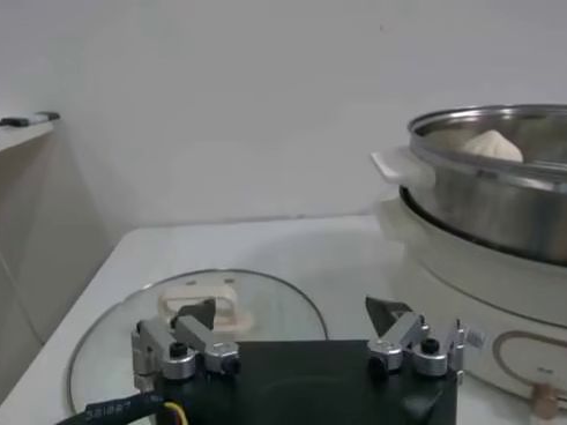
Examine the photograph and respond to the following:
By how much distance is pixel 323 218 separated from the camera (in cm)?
71.8

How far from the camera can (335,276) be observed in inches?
21.48

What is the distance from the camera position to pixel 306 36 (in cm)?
60.2

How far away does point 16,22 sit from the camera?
576mm

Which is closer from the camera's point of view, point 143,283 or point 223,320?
point 223,320

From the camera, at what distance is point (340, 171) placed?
27.39 inches

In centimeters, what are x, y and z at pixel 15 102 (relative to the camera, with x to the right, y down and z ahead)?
(-45.3, -18.6, 62.3)

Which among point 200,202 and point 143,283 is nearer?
point 143,283

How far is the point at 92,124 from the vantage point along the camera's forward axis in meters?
0.64

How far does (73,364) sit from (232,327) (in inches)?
7.02

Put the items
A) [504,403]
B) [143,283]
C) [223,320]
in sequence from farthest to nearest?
[143,283]
[223,320]
[504,403]

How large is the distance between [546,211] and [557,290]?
6.5 cm

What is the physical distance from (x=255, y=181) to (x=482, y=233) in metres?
0.45

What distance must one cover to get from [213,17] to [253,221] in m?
0.35

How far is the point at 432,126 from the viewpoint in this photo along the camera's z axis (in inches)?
18.00

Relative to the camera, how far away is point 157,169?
0.68m

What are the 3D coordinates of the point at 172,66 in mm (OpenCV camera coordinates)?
(-181, -237, 612)
